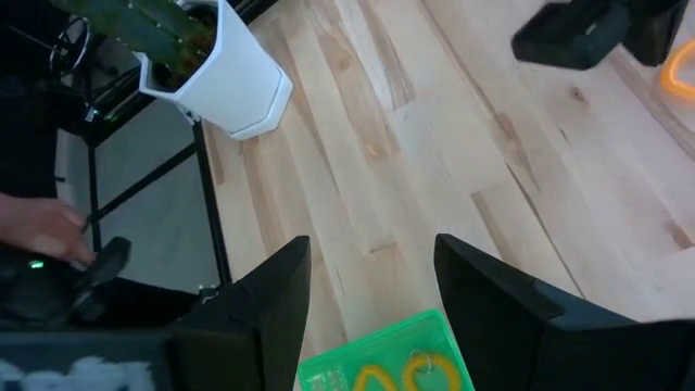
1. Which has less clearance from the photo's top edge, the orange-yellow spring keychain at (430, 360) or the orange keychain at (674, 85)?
the orange keychain
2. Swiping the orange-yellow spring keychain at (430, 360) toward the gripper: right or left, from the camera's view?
left
